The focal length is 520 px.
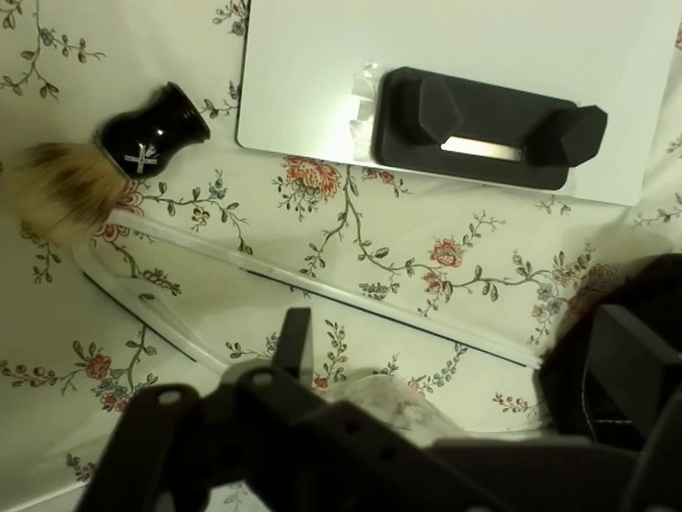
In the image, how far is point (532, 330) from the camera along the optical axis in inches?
15.50

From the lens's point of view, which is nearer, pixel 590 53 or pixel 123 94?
pixel 123 94

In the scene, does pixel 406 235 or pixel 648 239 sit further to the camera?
pixel 648 239

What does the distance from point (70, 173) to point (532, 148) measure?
0.287 meters

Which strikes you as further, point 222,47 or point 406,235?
point 406,235

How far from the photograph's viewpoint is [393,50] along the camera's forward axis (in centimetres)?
33.5

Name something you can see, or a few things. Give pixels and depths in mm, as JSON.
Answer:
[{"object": "shaving brush", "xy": [106, 163], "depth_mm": 283}, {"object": "black handle", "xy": [504, 117], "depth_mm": 350}]

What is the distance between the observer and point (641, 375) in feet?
0.423

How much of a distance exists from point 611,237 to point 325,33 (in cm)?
26.1

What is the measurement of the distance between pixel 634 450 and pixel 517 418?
3.25 inches

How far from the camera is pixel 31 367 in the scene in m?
0.314

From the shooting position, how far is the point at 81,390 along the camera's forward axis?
324 millimetres

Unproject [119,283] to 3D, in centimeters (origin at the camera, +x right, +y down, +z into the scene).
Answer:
(-13.5, 1.7, 32.2)

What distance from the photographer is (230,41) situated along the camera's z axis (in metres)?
0.314

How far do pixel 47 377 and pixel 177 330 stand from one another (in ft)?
0.256

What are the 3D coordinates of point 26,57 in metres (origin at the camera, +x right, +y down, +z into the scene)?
(-0.170, -0.107, 0.288)

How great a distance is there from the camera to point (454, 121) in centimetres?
31.2

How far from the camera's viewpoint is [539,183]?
36.7 cm
